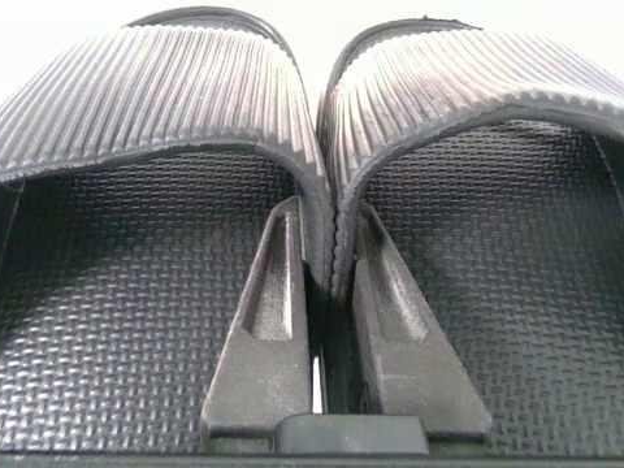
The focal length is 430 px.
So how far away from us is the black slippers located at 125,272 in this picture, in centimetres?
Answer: The camera is 10.1 cm from the black slippers located at 125,272.
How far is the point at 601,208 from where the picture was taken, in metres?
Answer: I'd say 0.122 m.
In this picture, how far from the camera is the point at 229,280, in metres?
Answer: The camera is 0.103 m from the point at 229,280.
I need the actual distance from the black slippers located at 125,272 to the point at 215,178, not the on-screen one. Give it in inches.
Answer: My estimate is 1.3 in.
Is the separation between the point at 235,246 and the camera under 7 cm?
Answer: no
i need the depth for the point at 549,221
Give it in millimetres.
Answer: About 121 mm from the camera.
